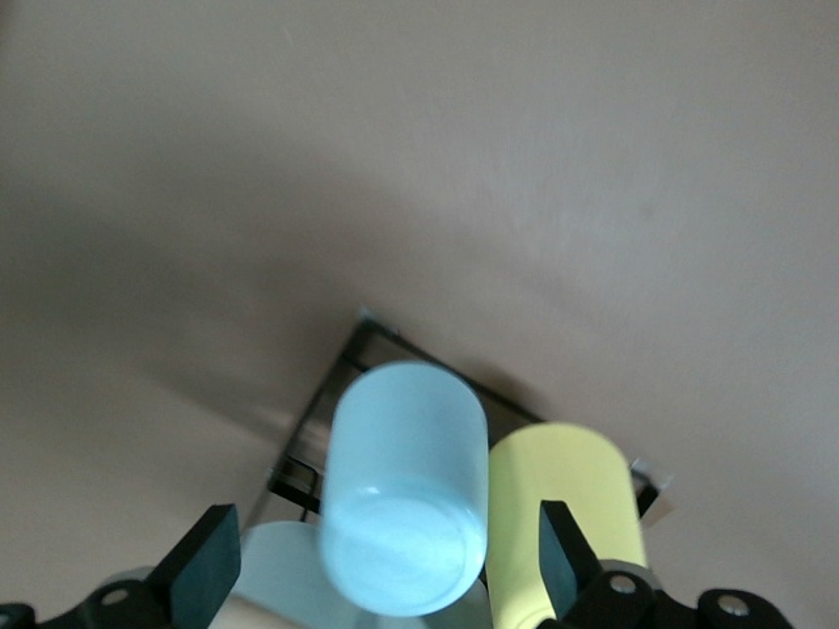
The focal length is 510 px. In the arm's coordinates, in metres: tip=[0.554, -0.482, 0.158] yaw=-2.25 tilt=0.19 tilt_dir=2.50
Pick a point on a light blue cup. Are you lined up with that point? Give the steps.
Light blue cup: pixel (403, 507)
Going straight down, the gripper lands at: (394, 478)
Offset right in the picture ≈ 0.003 m
Offset up in the picture ≈ -0.010 m
Picture right, in the arm's axes = (cos(yaw), sin(yaw)) = (cos(-2.25), sin(-2.25)) = (-0.628, -0.778)
Picture up, in the arm's axes = (-sin(yaw), cos(yaw)) = (0.778, -0.628)
Move = offset right × picture right + offset up × picture up = 0.003 × (-0.628, -0.778) + (-0.010) × (0.778, -0.628) = (-0.010, 0.004) m
Target = tip + move = (0.554, -0.482) + (-0.010, 0.004) = (0.544, -0.478) m
Distance to move = √((-0.010)² + 0.004²) = 0.011 m
Lined up (within 0.02 m)? 0.011 < 0.02, so yes
